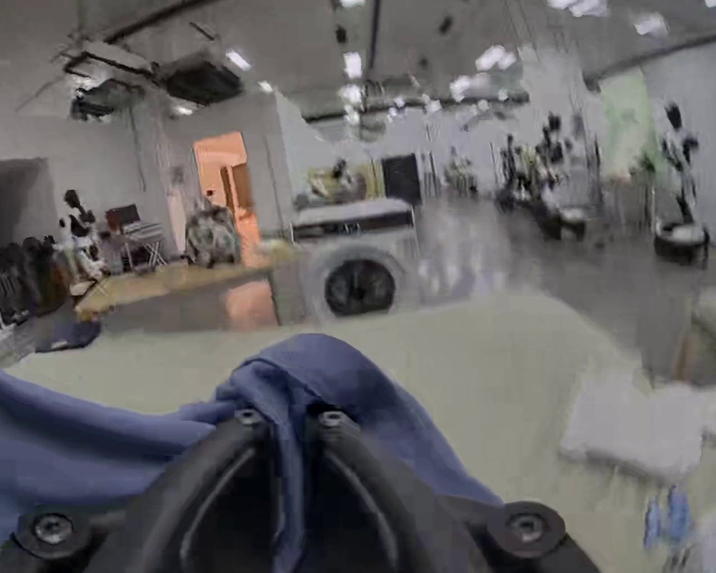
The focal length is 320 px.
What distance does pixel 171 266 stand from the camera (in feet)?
4.762

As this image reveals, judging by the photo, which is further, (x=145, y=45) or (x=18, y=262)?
(x=145, y=45)

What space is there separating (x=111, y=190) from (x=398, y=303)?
581.1cm

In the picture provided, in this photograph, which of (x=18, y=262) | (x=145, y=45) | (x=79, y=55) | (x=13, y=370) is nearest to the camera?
(x=13, y=370)

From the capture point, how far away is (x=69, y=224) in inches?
106.21

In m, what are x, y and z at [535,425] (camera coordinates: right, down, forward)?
(0.344, 0.259, 0.523)

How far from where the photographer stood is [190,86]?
14.227ft

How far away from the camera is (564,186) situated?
11.718 ft

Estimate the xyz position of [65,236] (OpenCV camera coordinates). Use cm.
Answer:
(-343.4, -54.7, 267.6)

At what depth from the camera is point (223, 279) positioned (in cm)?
118.2

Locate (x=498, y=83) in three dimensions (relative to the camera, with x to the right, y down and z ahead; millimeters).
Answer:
(3784, -4842, 6598)

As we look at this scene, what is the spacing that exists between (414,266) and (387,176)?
647.6 centimetres

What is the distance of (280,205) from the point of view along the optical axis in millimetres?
6188

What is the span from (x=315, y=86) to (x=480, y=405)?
8.052m

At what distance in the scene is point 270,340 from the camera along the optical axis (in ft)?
3.213

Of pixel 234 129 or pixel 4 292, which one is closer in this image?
pixel 4 292

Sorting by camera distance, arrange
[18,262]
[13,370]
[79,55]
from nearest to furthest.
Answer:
1. [13,370]
2. [79,55]
3. [18,262]

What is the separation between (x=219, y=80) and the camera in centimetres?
453.0

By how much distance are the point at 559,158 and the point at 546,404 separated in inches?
157.68

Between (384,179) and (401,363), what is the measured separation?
729.6 centimetres

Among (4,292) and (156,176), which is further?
(156,176)

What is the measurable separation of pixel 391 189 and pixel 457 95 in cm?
296.1

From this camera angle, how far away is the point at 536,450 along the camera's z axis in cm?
46.8
